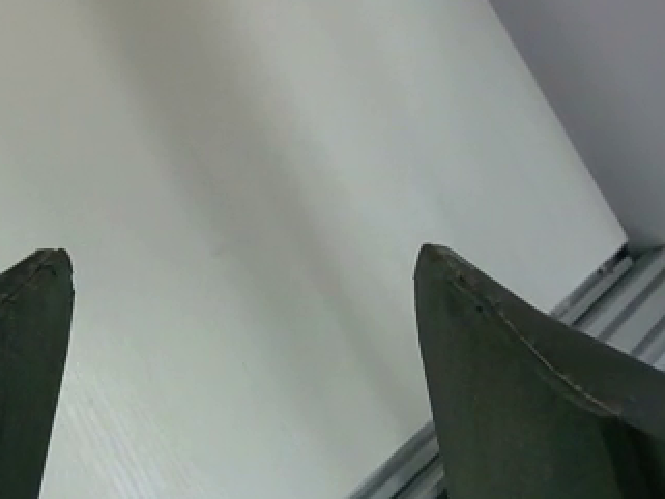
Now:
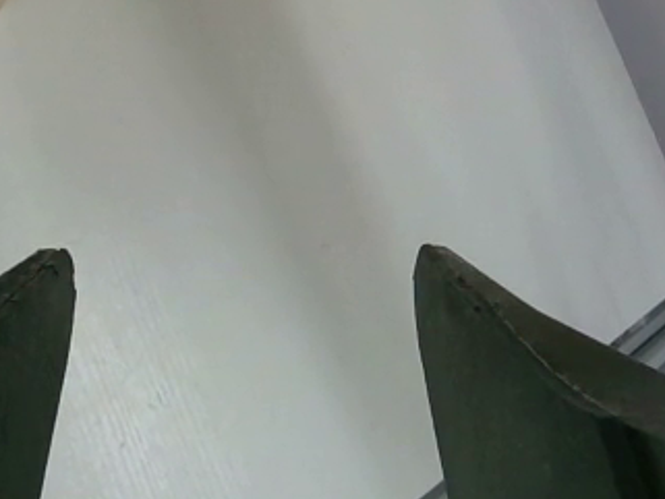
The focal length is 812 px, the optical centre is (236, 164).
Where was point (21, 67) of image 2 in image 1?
out of view
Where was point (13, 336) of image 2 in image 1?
on the gripper
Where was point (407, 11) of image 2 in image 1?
[289, 17]
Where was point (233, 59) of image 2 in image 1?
[108, 75]
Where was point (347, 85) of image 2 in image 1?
[231, 93]
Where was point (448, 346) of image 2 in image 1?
on the gripper
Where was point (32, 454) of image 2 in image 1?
on the gripper
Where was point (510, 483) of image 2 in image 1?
on the gripper
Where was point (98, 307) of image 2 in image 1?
out of view
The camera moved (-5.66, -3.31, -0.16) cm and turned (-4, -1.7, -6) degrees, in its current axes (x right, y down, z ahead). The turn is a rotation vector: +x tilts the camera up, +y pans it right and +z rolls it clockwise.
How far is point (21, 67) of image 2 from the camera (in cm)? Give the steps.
In image 1: out of view, so can't triangulate
Depth ~ 44.8 cm
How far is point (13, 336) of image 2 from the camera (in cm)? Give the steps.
In image 1: it moves with the camera, so can't triangulate
Depth ~ 11.4 cm
